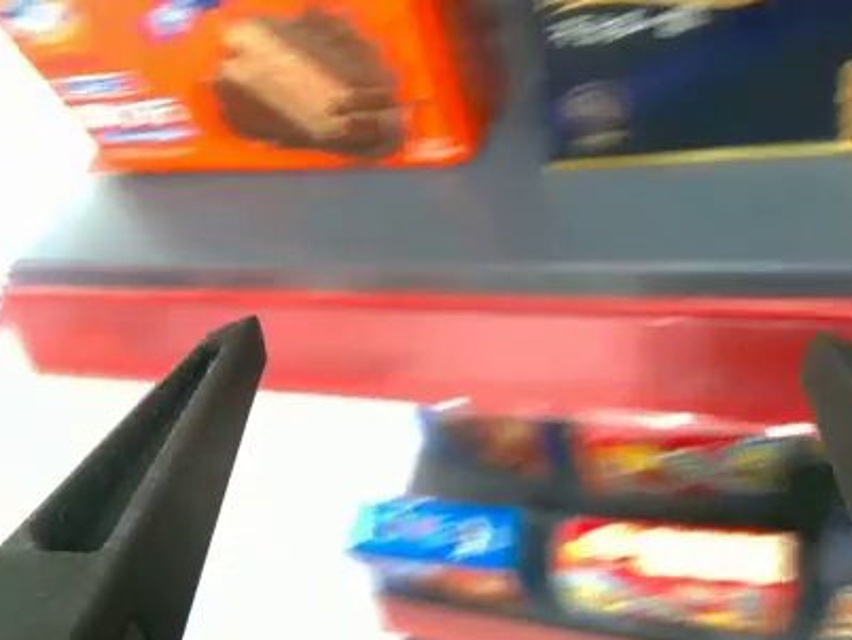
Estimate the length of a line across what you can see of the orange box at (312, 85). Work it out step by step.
Physical size ≈ 16.4 cm
Edges: (51, 85), (501, 85)
Size in pixels = 501 - 51 = 450 px
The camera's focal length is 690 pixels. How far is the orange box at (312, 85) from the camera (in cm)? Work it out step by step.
Depth = focal length × physical size / size in pixels = 690 × 16.4 / 450 = 25.1 cm
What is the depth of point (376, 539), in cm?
50.8
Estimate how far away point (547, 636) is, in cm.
52.5
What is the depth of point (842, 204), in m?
0.183
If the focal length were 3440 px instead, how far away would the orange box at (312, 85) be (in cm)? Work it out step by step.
Depth = focal length × physical size / size in pixels = 3440 × 16.4 / 450 = 125.4 cm
